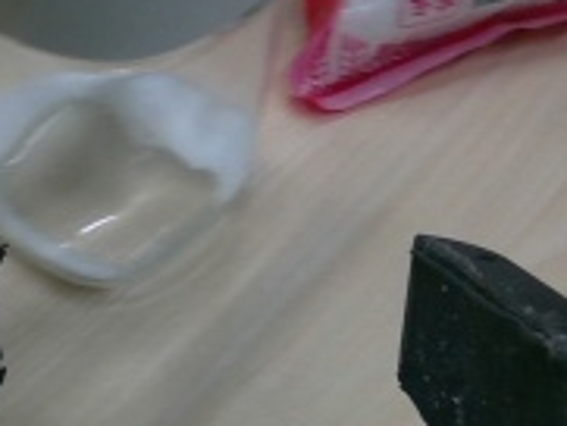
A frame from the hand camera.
**When you look at this picture and think about how far things are from the camera, which would you say is nearer, pixel (101, 352) or the container near (111, 170)?**
pixel (101, 352)

**If I drew a straight line from pixel (374, 339) to the container near (111, 170), how long would it be? No need to be exact.**
84 millimetres

**Depth estimate for pixel (217, 120), please. No need to be exact.**
211 millimetres

**Distance of pixel (374, 339) from the lens? No need to be exact.**
169 millimetres

**Say the depth of pixel (562, 355). No need to be exact.**
75 millimetres

**Which is closer to where the photo was taken from, pixel (368, 148) or pixel (424, 330)?**
pixel (424, 330)

**What's the distance to pixel (167, 321) from the camera position? No need to be exact.**
161 millimetres

